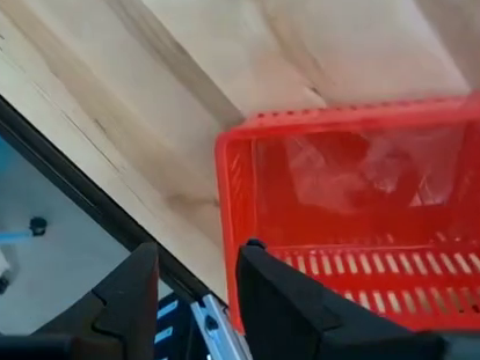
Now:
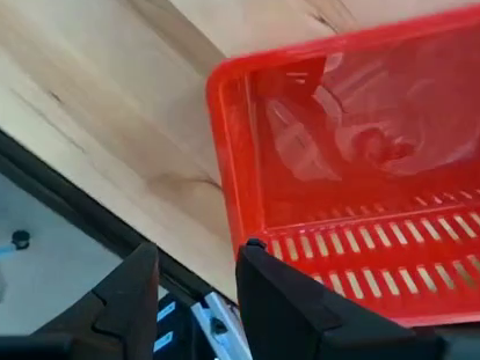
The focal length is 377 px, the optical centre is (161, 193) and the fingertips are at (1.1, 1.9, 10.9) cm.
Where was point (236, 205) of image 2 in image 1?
[230, 228]
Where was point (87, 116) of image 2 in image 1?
[124, 143]
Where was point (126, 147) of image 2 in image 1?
[153, 171]
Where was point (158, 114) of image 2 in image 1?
[181, 148]
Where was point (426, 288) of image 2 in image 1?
[392, 310]
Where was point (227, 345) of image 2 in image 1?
[218, 341]
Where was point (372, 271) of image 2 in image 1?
[350, 291]
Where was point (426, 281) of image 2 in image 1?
[393, 304]
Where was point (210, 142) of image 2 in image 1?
[215, 179]
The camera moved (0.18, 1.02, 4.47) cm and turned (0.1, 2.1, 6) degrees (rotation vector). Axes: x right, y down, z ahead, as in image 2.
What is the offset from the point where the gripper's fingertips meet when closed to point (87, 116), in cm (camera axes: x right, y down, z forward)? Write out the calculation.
In image 1: (124, 143)
Lens distortion: small
Without the rotation = (124, 143) rotated by (-0.1, -2.1, -6) degrees = (105, 148)
Parallax in y = 148 − 116 = 32 px
Pixels from centre = 148 − 193 = -45 px
Depth = (focal length × move down − pixels from centre × move ahead) ÷ parallax = (377 × 1.02 − (-45) × 4.47) ÷ 32 = (384.54 − (-201.15)) ÷ 32 = 585.69 ÷ 32 = 18.3 cm
Right of the camera = (x − centre x) × depth ÷ focal length = (87 − 161) × 18.3 ÷ 377 = -3.6 cm
Down from the camera = (y − centre y) × depth ÷ focal length = (116 − 193) × 18.3 ÷ 377 = -3.7 cm
Offset = (right, down, depth) − fingertips = (-3.6, -3.7, 18.3) − (1.1, 1.9, 10.9) = (-4.7, -5.6, 7.4) cm
Between the fingers? no
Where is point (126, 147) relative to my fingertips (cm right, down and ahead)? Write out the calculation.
In image 1: (153, 171)
Lens distortion: small
Without the rotation = (153, 171) rotated by (-0.1, -2.1, -6) degrees = (137, 173)
Parallax in y = 173 − 147 = 26 px
Pixels from centre = 173 − 193 = -20 px
Depth = (focal length × move down − pixels from centre × move ahead) ÷ parallax = (377 × 1.02 − (-20) × 4.47) ÷ 26 = (384.54 − (-89.4)) ÷ 26 = 473.94 ÷ 26 = 18.2 cm
Right of the camera = (x − centre x) × depth ÷ focal length = (126 − 161) × 18.2 ÷ 377 = -1.7 cm
Down from the camera = (y − centre y) × depth ÷ focal length = (147 − 193) × 18.2 ÷ 377 = -2.2 cm
Offset = (right, down, depth) − fingertips = (-1.7, -2.2, 18.2) − (1.1, 1.9, 10.9) = (-2.8, -4.1, 7.3) cm
Between the fingers? no
